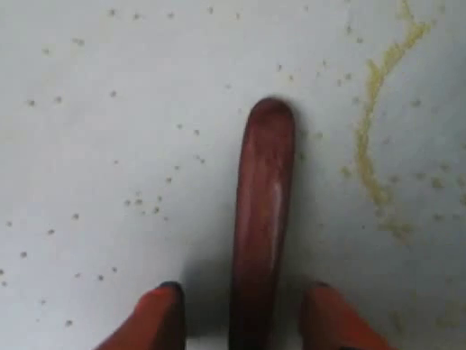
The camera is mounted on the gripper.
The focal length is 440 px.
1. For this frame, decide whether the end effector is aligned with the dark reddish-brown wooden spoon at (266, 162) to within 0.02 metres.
No.
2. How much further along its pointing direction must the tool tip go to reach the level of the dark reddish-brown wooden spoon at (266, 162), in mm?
8
